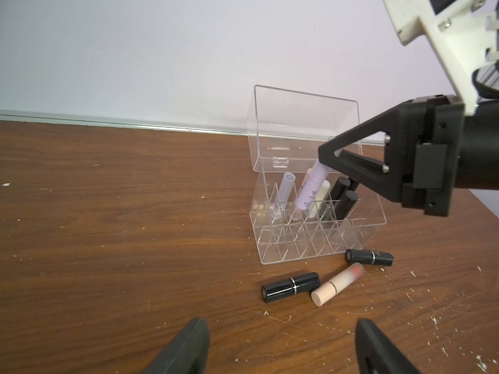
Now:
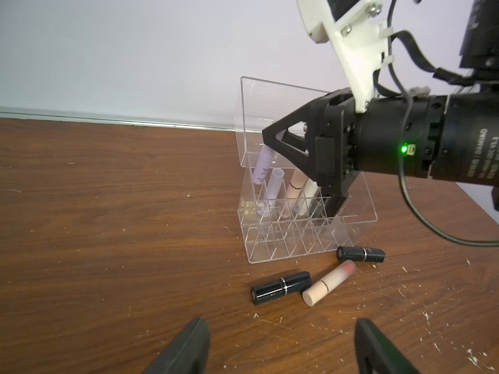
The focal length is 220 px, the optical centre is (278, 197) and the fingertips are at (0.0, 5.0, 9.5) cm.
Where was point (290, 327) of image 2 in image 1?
[299, 325]
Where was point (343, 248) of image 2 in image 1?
[351, 251]
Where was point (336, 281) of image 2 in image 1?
[344, 282]
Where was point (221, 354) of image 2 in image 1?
[233, 348]
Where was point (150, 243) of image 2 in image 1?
[168, 242]
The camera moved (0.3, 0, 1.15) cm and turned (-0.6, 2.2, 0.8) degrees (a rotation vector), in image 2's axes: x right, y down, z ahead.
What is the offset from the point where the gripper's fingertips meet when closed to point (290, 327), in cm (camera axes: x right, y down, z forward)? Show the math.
In image 1: (299, 325)
Lens distortion: small
With the camera's turn undone = (299, 325) rotated by (0.6, -2.2, -0.8) degrees = (292, 321)
Parallax in y = 321 - 327 = -6 px, too small to triangulate
Depth by eye ≈ 25.7 cm
Right of the camera ≈ 1.4 cm
Down from the camera ≈ 14.1 cm
Offset = (right, down, depth) - fingertips = (1.4, 14.1, 25.7) - (0.0, 5.0, 9.5) = (1.4, 9.1, 16.2) cm
Between the fingers? no
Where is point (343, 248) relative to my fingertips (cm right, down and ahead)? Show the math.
In image 1: (351, 251)
Lens distortion: small
With the camera's turn undone = (351, 251) rotated by (0.6, -2.2, -0.8) degrees = (342, 247)
Parallax in x = 342 - 343 = -1 px, too small to triangulate
Depth by eye ≈ 33.3 cm
Right of the camera ≈ 9.8 cm
Down from the camera ≈ 7.2 cm
Offset = (right, down, depth) - fingertips = (9.8, 7.2, 33.3) - (0.0, 5.0, 9.5) = (9.8, 2.2, 23.8) cm
Between the fingers? no
